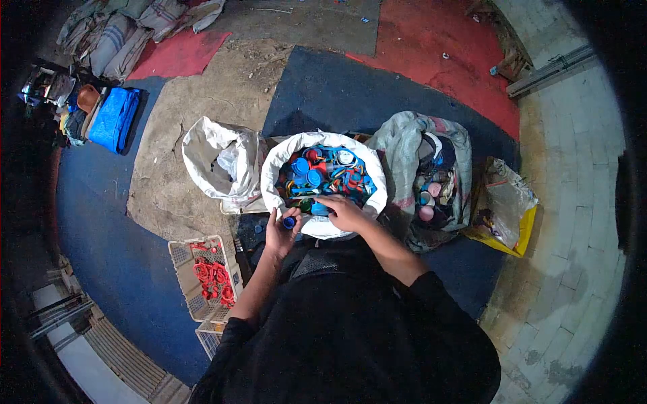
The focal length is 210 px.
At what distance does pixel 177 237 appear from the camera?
144.1 cm

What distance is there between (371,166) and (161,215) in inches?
66.01

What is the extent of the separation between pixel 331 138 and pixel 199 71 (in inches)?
62.01

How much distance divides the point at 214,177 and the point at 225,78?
112.0 cm

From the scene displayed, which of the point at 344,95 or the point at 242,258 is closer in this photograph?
the point at 242,258

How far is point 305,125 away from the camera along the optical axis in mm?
1401

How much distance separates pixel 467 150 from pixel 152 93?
2.36m

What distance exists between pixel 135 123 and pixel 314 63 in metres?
1.72

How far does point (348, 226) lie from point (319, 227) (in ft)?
0.37

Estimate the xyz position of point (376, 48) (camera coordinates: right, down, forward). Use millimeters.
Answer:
(518, -1342, 1359)

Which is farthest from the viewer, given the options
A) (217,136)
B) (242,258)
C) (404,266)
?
(242,258)

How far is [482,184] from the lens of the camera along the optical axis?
0.83 meters

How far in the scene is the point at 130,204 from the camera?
4.543ft

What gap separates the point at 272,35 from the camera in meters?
1.32

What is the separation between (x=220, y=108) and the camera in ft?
4.40

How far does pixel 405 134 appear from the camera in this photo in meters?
0.67

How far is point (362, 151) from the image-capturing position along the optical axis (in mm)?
617

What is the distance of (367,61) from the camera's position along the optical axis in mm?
1365

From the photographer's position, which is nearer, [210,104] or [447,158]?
[447,158]

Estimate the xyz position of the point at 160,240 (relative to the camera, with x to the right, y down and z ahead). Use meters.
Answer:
(-1.390, 0.332, 1.431)

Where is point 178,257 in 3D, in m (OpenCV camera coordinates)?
(-0.726, 0.283, 0.879)

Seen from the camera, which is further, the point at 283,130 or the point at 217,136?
the point at 283,130

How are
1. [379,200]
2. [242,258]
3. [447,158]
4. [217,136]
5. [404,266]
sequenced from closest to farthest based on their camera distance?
[404,266], [379,200], [217,136], [447,158], [242,258]
